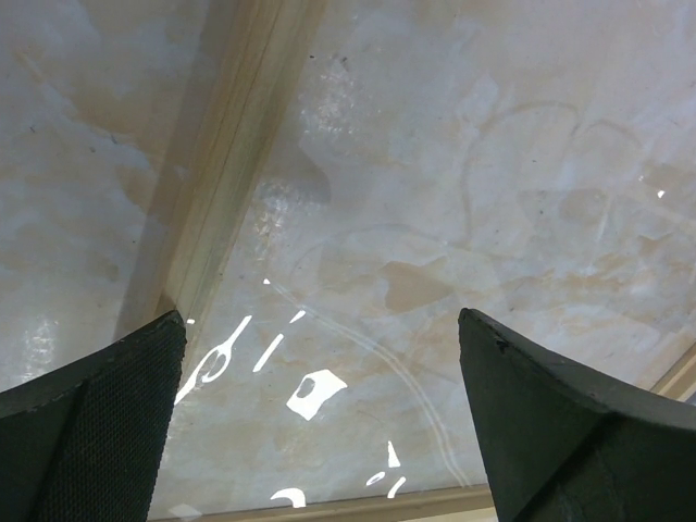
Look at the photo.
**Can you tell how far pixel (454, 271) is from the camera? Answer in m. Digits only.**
0.21

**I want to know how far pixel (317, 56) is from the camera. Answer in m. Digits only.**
0.14

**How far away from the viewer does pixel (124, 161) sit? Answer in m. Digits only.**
0.13

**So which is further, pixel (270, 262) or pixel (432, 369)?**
pixel (432, 369)

